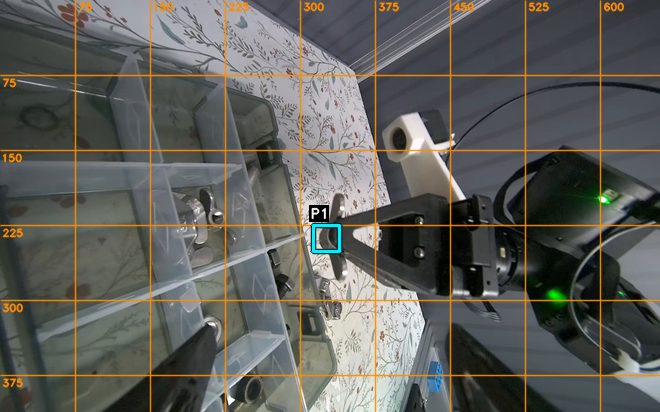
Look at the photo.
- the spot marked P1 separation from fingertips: 8.1 cm
